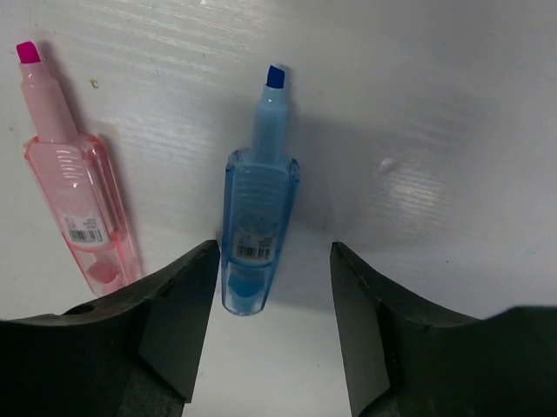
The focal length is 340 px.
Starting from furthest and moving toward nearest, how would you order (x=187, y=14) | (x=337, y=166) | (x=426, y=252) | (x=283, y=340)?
(x=283, y=340) → (x=426, y=252) → (x=337, y=166) → (x=187, y=14)

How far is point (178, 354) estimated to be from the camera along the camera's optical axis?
9.8cm

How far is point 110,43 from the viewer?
107 millimetres

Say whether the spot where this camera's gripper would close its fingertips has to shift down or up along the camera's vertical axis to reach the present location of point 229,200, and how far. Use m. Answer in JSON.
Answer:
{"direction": "up", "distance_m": 0.021}

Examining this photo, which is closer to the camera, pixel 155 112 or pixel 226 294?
pixel 155 112

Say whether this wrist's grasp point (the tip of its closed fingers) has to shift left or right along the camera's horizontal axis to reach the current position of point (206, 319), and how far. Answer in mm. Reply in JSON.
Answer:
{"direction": "left", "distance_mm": 24}

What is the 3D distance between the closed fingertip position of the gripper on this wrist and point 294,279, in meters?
0.022

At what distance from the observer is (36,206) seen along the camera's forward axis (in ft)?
0.473

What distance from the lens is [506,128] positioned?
117 mm

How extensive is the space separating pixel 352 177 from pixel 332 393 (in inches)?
6.17

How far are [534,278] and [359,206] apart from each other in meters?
0.092

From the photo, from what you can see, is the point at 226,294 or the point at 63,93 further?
the point at 226,294

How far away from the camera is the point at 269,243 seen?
0.438ft

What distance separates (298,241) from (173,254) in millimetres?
58

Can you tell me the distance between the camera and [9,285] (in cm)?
17.3

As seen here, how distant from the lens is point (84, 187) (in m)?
0.126

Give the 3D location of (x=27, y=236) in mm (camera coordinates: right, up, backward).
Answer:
(-118, -14, -154)

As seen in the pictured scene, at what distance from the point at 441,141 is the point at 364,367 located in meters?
0.081

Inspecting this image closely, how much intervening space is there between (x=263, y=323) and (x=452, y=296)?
3.77 inches

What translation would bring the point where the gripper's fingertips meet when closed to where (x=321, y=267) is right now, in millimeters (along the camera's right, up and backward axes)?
(22, -9, -7)

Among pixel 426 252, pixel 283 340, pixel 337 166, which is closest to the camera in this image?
pixel 337 166

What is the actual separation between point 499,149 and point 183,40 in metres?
0.114

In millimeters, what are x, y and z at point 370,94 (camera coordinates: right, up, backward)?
(28, 37, -112)

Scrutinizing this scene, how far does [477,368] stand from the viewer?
0.041 metres

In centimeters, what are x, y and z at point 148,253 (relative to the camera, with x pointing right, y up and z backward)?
(-6.3, -2.2, -15.6)

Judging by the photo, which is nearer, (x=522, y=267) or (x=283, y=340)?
(x=522, y=267)

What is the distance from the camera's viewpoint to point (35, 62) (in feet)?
0.350
